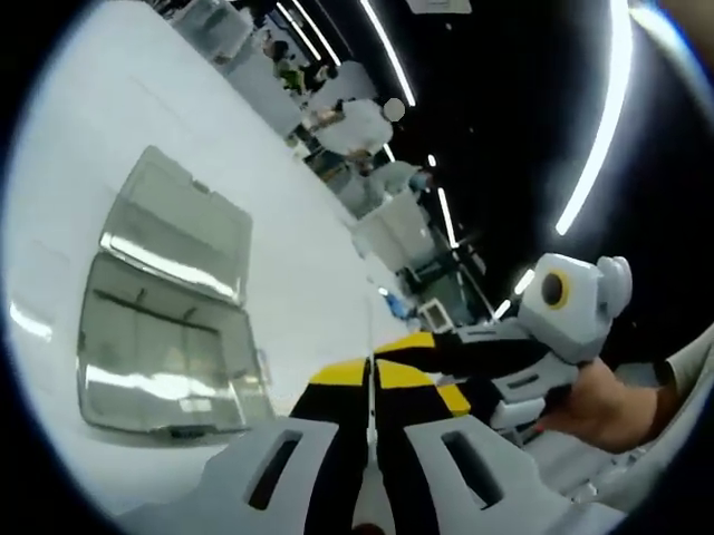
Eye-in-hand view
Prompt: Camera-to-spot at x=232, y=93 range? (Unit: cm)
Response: 66.6

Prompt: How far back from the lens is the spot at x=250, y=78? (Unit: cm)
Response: 72.8

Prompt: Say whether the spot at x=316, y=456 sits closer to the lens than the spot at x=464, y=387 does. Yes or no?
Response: yes

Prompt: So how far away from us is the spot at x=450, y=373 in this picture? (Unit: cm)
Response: 15.9

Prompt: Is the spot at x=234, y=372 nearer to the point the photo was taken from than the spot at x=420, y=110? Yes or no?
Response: yes

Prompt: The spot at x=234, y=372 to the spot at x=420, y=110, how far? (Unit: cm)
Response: 524.6

